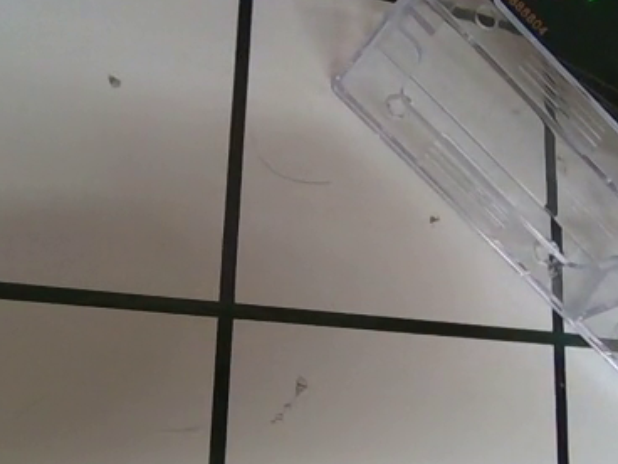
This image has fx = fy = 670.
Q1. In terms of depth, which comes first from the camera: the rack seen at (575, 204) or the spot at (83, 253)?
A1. The spot at (83, 253) is closer.

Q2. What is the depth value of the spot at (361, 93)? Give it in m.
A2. Looks like 0.195m.

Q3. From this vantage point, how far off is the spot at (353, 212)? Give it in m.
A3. The spot at (353, 212) sits about 0.184m away.

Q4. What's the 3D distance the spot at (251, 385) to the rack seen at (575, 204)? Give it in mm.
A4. I'd say 117mm.

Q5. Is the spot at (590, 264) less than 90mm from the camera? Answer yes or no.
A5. no

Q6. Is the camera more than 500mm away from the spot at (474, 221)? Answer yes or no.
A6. no

